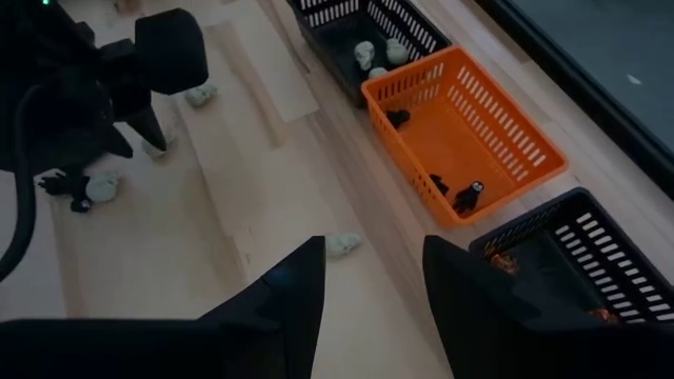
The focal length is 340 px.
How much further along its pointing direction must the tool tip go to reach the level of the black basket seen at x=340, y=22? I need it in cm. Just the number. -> 36.7
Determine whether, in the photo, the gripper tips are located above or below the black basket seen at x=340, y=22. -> below
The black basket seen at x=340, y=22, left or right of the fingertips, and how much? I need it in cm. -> left: 1.0
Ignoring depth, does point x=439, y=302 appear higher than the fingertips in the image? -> no
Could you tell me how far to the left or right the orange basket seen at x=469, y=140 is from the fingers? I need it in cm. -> right: 12.1
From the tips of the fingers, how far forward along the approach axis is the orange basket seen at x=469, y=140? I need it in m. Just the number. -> 0.250
